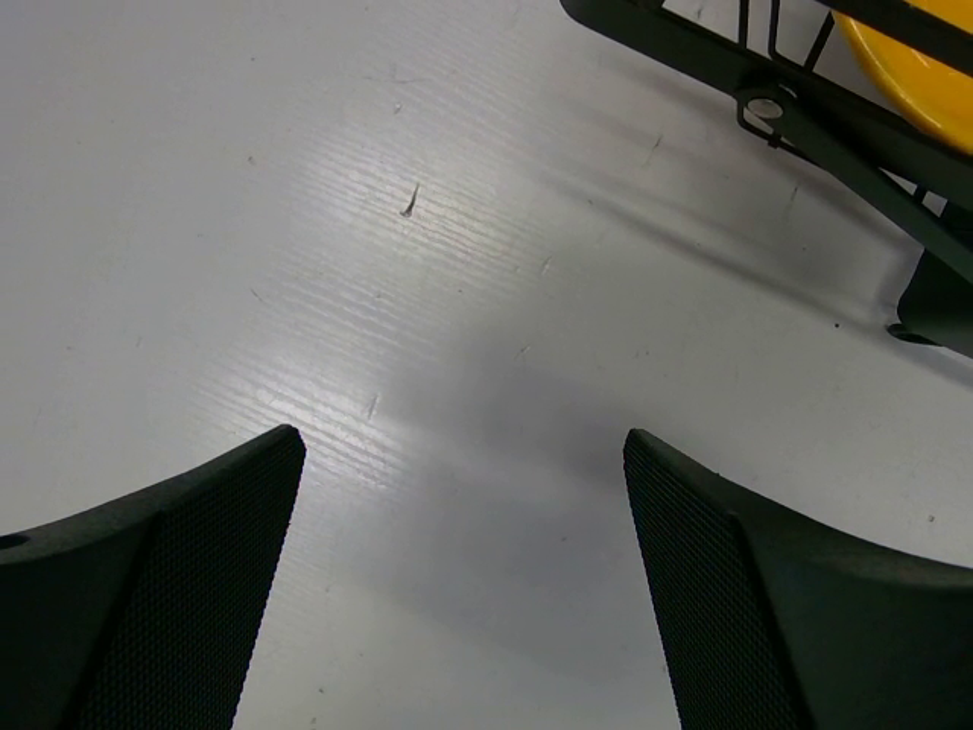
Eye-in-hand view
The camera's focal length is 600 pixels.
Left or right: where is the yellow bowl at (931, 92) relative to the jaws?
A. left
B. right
B.

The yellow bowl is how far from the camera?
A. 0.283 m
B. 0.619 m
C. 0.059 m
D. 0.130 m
D.

